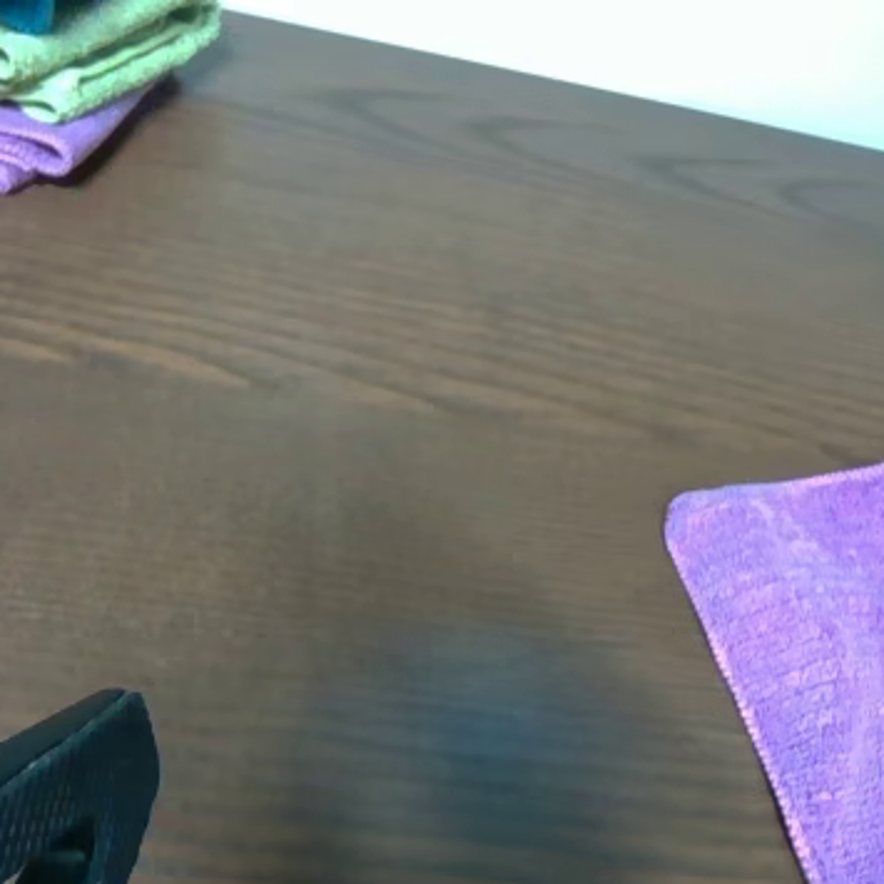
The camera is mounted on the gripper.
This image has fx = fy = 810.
teleop check: sideways distance from claw to the lime-green cloth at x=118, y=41, in millimetres? Reply in plain English. It comes to 194 mm to the left.
in my own camera frame should I move up or down so I'm pointing straight at the lime-green cloth
Reply in plain English. Up from the camera's view.
How far is the lime-green cloth beyond where the jaws currently end, along the gripper axis, in millimetres? Reply in plain English. 362 mm ahead.
